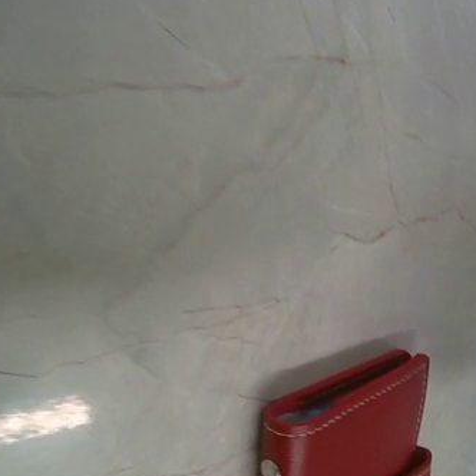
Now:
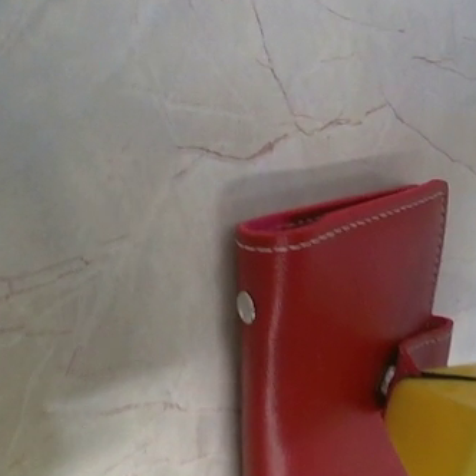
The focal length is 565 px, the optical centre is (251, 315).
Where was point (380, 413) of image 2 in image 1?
moved
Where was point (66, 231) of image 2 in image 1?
[272, 281]
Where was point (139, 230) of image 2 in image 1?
[306, 283]
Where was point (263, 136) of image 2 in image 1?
[379, 228]
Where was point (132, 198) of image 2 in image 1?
[306, 263]
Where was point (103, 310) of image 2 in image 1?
[280, 332]
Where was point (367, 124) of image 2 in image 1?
[441, 220]
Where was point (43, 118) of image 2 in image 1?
[274, 214]
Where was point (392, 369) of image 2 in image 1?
moved
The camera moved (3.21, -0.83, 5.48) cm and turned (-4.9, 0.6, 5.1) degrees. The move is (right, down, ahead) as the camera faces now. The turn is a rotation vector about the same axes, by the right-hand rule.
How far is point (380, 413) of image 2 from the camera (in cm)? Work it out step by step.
In image 1: it moved, so can't triangulate
Estimated depth ~ 16.0 cm
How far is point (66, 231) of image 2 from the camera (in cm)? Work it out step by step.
In image 1: (272, 281)
Lens distortion: small
With the camera's turn undone = (272, 281) rotated by (4.9, -0.6, -5.1) degrees = (261, 231)
Disparity in x = 261 - 66 = 195 px
Pixels from centre = 261 - 251 = 10 px
Depth = (focal length * move right - pixels from centre * move ahead) / disparity = (565 * 3.21 - 10 * 5.48) / 195 = (1813.65 - 54.8) / 195 = 1758.85 / 195 = 9.0 cm
